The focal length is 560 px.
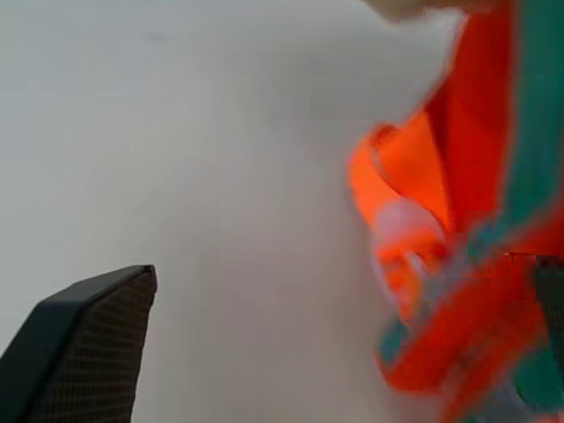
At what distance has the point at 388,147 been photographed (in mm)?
207

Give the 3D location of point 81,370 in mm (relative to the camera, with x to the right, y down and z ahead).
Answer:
(-25, 20, 70)

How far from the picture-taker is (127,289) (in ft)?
0.297

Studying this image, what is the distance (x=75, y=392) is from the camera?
0.223 ft

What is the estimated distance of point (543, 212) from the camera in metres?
0.099

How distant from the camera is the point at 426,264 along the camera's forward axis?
0.189 m

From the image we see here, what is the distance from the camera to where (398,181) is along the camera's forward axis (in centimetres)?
20.5

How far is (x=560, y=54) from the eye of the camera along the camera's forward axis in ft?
0.302

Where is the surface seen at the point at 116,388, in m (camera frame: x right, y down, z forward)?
(-0.025, 0.026, 0.083)

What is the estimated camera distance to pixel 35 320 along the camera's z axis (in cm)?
7.3

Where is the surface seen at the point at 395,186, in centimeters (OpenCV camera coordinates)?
(4.2, -0.9, 20.6)

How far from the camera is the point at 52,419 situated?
63mm
